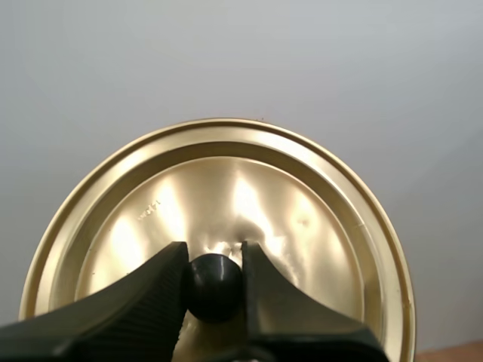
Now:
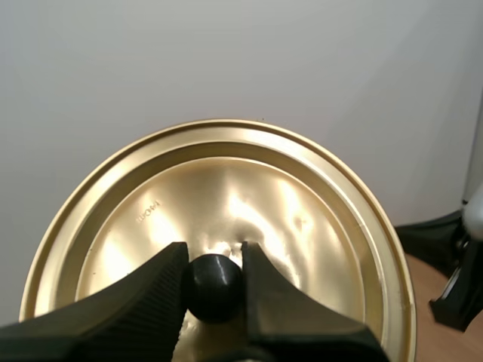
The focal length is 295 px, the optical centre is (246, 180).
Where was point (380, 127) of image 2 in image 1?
[447, 211]
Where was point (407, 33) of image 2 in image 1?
out of view
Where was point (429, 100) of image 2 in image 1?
out of view
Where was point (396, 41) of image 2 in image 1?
[473, 131]
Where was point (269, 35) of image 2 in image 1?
[343, 115]
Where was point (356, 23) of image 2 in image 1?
[430, 111]
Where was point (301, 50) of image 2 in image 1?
[371, 131]
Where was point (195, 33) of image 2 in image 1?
[278, 109]
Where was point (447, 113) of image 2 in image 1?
out of view
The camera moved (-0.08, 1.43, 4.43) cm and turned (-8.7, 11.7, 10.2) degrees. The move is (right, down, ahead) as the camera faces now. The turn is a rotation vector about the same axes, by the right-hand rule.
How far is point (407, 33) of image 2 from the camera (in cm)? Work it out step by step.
Match in image 1: out of view, so can't triangulate
Depth ≈ 48.1 cm
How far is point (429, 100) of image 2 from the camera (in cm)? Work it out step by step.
Match in image 1: out of view, so can't triangulate
Depth ≈ 55.8 cm
